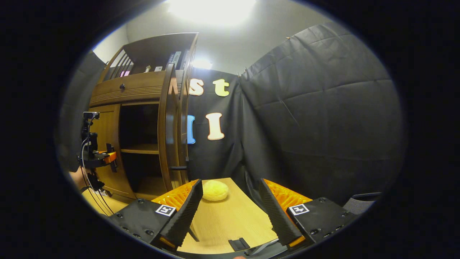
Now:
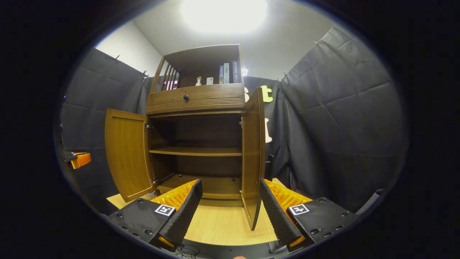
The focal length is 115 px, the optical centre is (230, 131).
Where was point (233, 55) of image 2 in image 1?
[187, 44]
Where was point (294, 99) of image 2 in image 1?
[251, 94]
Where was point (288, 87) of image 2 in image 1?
[246, 82]
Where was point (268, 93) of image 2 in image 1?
[225, 87]
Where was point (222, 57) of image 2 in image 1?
[175, 45]
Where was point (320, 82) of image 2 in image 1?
[281, 76]
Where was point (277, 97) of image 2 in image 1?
[234, 91]
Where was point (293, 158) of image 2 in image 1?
[248, 156]
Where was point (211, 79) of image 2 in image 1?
[160, 68]
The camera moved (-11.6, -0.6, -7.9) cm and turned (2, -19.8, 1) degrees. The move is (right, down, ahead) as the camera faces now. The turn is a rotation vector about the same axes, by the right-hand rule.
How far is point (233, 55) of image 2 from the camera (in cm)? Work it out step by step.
Same point in image 1: (187, 44)
Lens distortion: too large to triangulate
Depth ≈ 71.5 cm
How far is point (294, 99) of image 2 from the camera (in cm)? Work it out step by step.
Same point in image 1: (251, 94)
Lens distortion: too large to triangulate
Depth ≈ 107.0 cm
